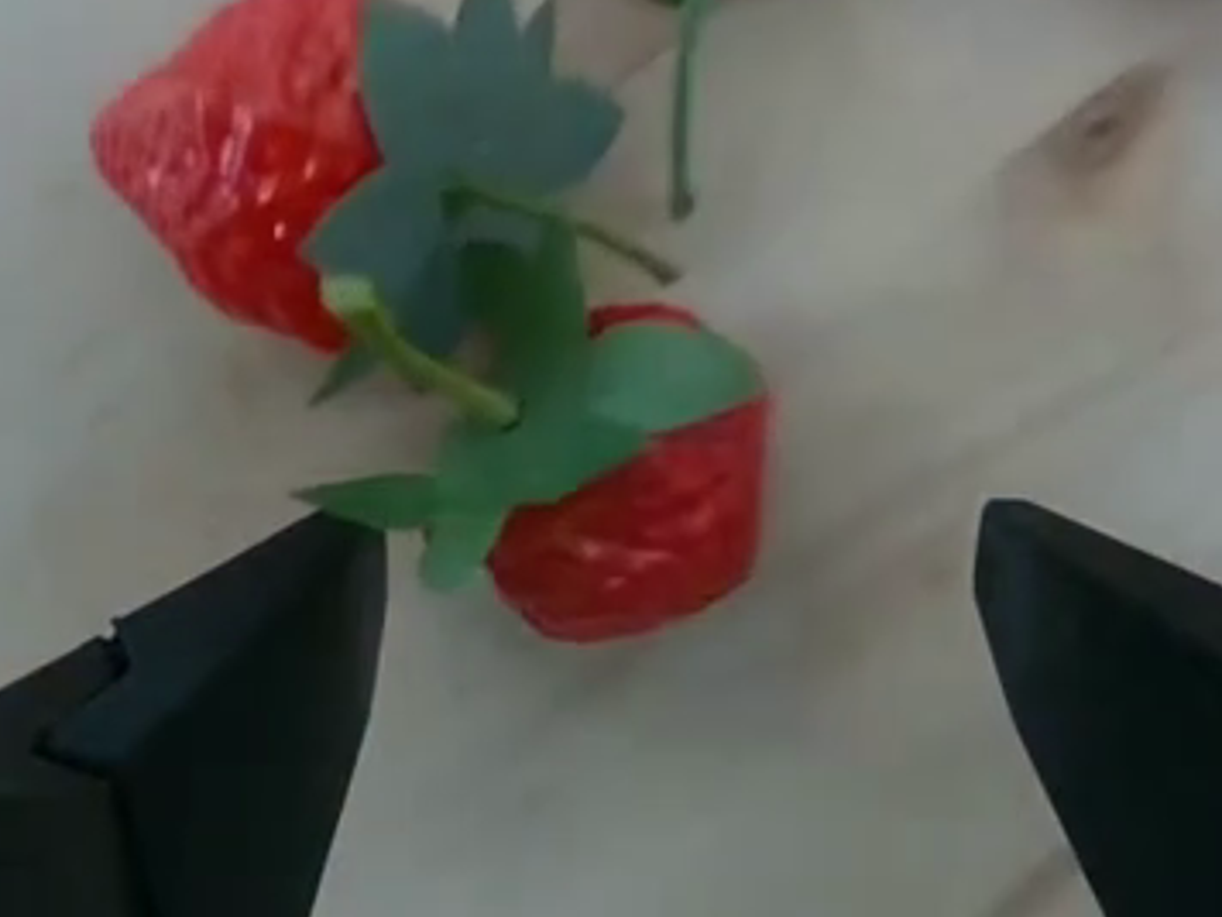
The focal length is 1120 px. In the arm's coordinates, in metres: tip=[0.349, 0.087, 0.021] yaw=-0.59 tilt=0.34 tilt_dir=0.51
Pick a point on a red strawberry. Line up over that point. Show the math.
Red strawberry: at (612, 561)
Spot straight below the gripper: (688, 545)
Offset right in the image ≈ -0.009 m
Offset up in the image ≈ 0.001 m
Image right, in the arm's axes = (cos(yaw), sin(yaw)) = (cos(-0.59), sin(-0.59)) = (0.831, -0.556)
Image up, in the arm's axes = (-sin(yaw), cos(yaw)) = (0.556, 0.831)
Move = offset right × image right + offset up × image up = -0.009 × (0.831, -0.556) + 0.001 × (0.556, 0.831) = (-0.007, 0.006) m
Goal = tip + move = (0.349, 0.087) + (-0.007, 0.006) = (0.342, 0.093) m
Length of the move = √((-0.007)² + 0.006²) = 0.009 m
Lined up to begin with (within 0.02 m)? 0.009 < 0.02, so yes
